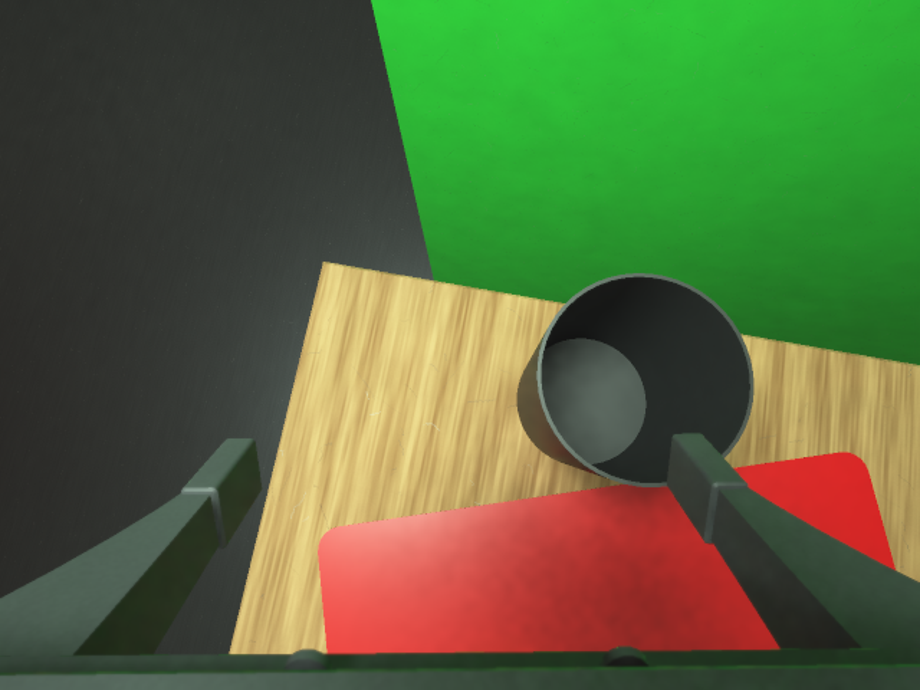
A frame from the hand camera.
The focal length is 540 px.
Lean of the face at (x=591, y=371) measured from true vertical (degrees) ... 90
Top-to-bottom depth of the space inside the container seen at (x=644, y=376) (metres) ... 0.13
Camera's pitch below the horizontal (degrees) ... 80
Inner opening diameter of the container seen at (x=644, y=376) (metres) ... 0.09
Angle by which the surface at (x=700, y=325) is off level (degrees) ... 89
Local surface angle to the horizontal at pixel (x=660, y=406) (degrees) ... 89
